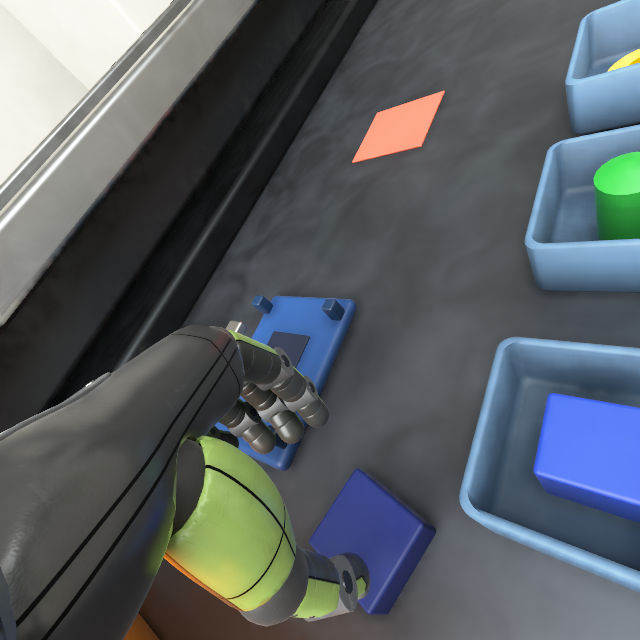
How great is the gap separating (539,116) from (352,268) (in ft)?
0.604

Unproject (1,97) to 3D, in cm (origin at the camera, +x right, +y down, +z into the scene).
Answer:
(-222.2, -155.2, 267.1)

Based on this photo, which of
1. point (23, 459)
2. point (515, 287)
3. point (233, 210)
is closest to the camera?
point (23, 459)

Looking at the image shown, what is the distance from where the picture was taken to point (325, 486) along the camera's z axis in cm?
22.9

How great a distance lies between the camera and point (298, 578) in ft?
0.355

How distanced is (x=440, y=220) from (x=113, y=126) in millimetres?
319

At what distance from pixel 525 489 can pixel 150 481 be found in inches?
6.46

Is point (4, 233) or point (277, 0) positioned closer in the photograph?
point (4, 233)

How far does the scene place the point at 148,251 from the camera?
1.482 ft

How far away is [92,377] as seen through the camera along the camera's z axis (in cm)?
38.5

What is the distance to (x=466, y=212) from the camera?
0.932ft

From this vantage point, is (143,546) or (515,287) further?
(515,287)

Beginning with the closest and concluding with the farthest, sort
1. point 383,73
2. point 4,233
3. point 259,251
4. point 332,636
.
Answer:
1. point 332,636
2. point 4,233
3. point 259,251
4. point 383,73

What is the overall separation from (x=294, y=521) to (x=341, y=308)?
14.0 centimetres

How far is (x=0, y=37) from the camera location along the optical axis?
2645 millimetres

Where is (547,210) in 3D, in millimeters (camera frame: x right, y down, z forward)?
(128, -62, 216)

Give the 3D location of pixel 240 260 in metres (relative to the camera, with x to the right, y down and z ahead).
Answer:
(-0.090, -0.067, 0.431)

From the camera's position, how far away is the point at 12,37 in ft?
8.833

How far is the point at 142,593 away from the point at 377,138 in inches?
16.60

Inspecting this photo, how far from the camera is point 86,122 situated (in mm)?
354

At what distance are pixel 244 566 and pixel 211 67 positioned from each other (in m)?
0.572

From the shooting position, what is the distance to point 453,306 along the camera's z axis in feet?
0.810

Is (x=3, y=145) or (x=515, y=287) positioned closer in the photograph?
(x=515, y=287)
